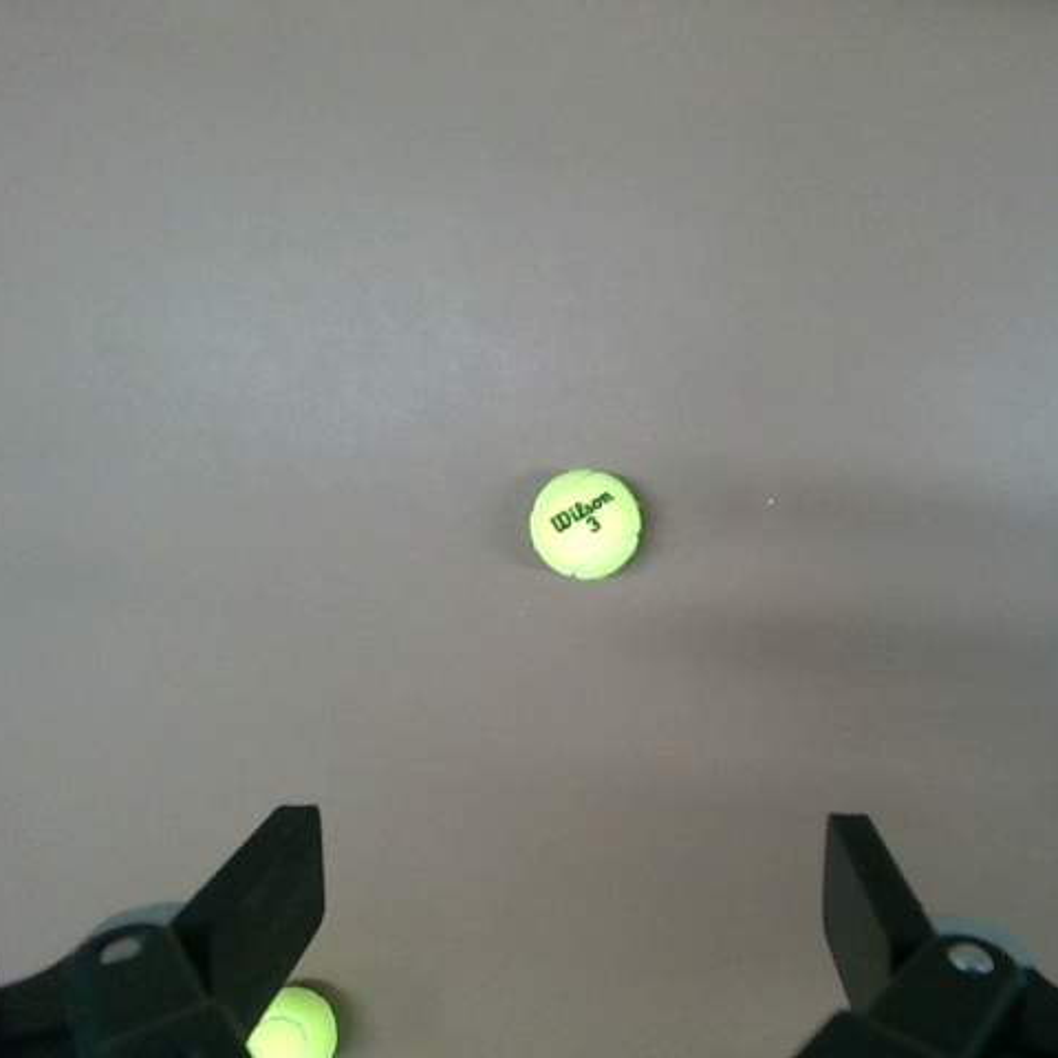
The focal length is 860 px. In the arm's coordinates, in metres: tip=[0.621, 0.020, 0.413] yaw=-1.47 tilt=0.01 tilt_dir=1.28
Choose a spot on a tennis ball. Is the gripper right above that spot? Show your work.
Tennis ball: pixel (585, 523)
Where the gripper would land: (619, 578)
Error right in the picture ≈ -0.018 m
Error up in the picture ≈ 0.042 m
Picture right, in the arm's axes = (cos(yaw), sin(yaw)) = (cos(-1.47), sin(-1.47)) = (0.101, -0.995)
Picture up, in the arm's axes = (-sin(yaw), cos(yaw)) = (0.995, 0.101)
Move = error right × picture right + error up × picture up = -0.018 × (0.101, -0.995) + 0.042 × (0.995, 0.101) = (0.040, 0.022) m
Goal = tip + move = (0.621, 0.020) + (0.040, 0.022) = (0.661, 0.042) m
Distance to move = √(0.040² + 0.022²) = 0.046 m
Lined up (within 0.02 m)? 0.046 ≥ 0.02, so no
